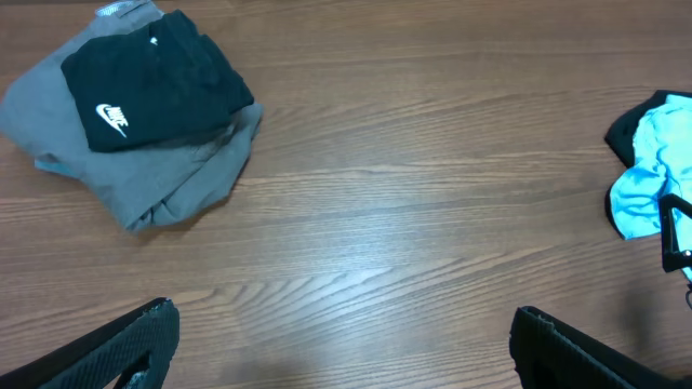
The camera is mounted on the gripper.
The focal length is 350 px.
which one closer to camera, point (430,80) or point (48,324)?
point (48,324)
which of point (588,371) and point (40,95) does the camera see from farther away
point (40,95)
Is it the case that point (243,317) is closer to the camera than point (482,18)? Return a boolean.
true
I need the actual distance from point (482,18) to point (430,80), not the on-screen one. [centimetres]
about 20.1 cm
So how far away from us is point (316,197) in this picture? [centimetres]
about 54.1 cm
